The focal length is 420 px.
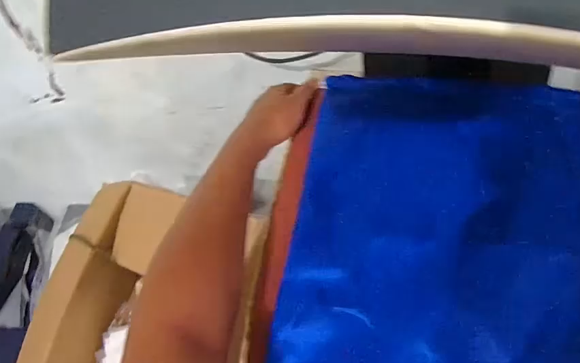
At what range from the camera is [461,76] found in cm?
50.4

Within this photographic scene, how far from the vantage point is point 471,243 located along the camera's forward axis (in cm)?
35.3

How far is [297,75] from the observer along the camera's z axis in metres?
0.78

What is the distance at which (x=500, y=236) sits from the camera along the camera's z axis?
0.35 metres

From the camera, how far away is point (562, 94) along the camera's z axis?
44.7 cm

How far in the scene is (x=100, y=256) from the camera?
2.272 feet

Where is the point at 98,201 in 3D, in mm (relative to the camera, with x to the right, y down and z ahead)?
(-378, 29, 757)

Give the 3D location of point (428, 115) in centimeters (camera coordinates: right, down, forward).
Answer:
(15.4, -7.7, 45.7)

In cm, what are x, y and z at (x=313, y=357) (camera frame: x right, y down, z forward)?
(1.4, 14.5, 32.8)

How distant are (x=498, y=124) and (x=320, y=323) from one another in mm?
297

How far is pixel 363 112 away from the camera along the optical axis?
18.61 inches

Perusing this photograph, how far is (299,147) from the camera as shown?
46.6cm

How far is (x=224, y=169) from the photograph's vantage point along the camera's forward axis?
14.84 inches
